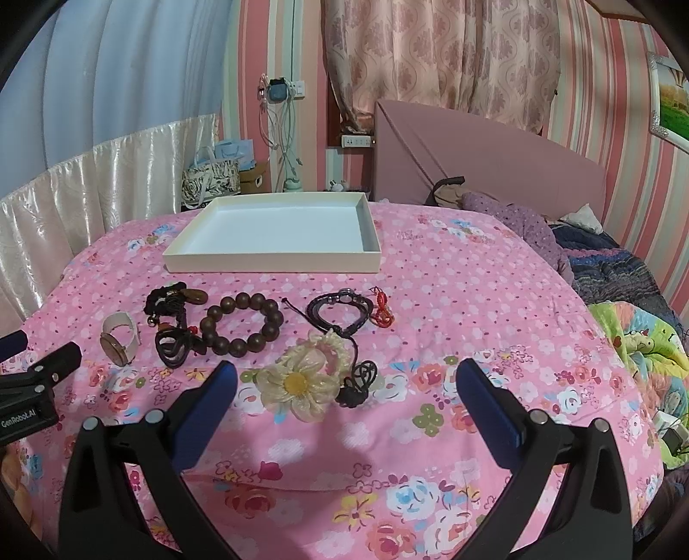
The surface at (231, 496) is how far from the camera? (in centimetres) Reply in plain English.
13.6 cm, roughly.
I need to know which is nearer the camera, the surface at (340, 475) or the surface at (286, 346). Reply in plain English.
That's the surface at (340, 475).
Give the depth of the pink headboard at pixel (495, 164) relative to the camera. (in centimetres) Reply in plain English.
It's about 118.4 cm away.
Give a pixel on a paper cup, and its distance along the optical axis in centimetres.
I don't see the paper cup anywhere in the frame.
